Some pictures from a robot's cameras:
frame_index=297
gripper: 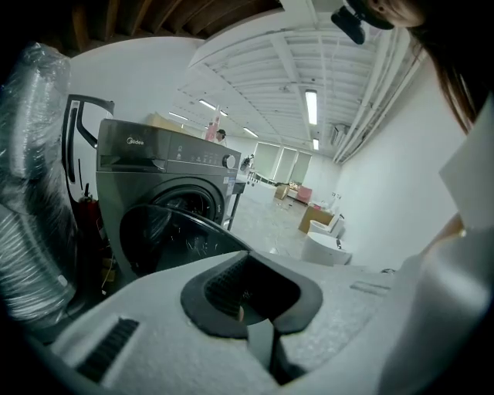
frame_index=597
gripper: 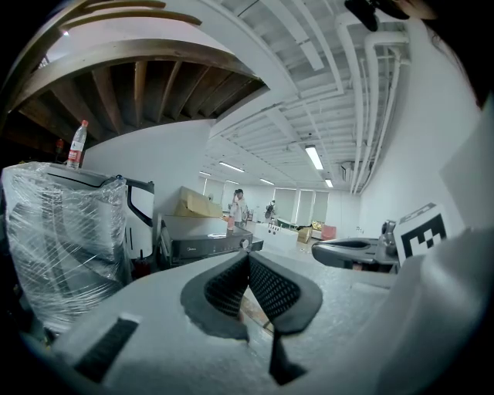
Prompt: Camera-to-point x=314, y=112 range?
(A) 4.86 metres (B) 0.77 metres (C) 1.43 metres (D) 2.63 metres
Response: C

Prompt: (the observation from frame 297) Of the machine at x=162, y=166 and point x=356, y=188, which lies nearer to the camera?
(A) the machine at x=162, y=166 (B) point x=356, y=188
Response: A

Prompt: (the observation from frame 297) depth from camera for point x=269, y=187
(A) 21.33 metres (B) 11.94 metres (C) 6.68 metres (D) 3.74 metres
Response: D

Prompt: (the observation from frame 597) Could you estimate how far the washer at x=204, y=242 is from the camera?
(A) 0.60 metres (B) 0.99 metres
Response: A

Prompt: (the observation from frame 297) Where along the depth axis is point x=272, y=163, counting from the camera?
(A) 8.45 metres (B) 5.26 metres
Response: B

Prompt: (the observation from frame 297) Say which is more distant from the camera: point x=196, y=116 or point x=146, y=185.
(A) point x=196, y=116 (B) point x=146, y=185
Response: A

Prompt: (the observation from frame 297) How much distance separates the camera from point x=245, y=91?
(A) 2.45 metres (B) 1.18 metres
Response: A

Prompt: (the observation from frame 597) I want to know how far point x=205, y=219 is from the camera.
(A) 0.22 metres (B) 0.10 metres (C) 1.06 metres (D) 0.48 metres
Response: C

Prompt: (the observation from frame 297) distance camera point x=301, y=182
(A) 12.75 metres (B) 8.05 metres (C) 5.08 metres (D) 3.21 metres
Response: C

